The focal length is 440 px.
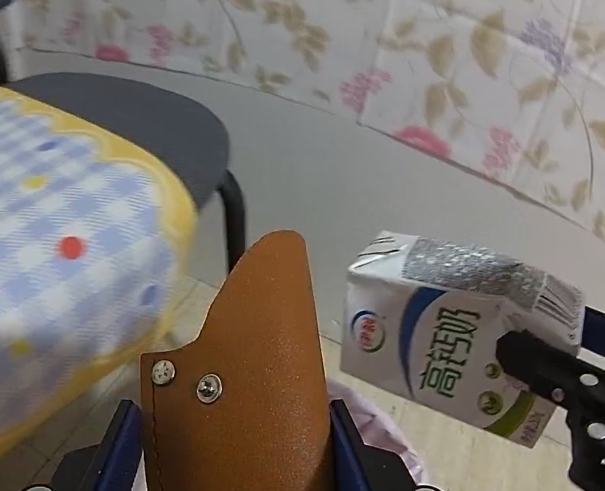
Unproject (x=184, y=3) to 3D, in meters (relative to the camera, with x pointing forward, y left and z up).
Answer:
(0.554, 0.152, 0.353)

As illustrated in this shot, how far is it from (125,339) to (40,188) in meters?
0.114

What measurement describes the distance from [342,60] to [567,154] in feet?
1.017

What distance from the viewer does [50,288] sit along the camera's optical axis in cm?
20.2

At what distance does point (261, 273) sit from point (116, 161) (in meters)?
0.201

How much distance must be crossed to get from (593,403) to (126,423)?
14.0 centimetres

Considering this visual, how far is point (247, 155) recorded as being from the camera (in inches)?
26.19

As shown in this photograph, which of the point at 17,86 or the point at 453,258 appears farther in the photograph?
the point at 17,86

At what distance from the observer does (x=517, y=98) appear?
1.568 feet

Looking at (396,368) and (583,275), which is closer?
(396,368)

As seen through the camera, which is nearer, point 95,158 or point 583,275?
point 95,158

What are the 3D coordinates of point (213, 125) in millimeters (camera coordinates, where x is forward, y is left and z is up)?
(357, 71, 101)

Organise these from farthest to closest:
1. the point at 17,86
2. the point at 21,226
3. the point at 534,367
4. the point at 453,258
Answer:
the point at 17,86 → the point at 21,226 → the point at 453,258 → the point at 534,367

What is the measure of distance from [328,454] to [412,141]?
20.41 inches

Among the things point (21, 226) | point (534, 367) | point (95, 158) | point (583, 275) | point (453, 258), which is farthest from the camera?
point (583, 275)

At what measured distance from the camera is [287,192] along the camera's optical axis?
67.6 cm

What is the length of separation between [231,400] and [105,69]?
0.718 metres

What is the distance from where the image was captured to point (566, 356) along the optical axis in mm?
142

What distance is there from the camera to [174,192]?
0.904 ft

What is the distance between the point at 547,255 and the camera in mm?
564

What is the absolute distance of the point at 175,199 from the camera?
274 mm

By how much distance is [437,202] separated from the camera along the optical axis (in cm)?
59.4

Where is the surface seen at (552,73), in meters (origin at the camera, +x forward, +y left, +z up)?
(0.443, -0.306, 0.212)
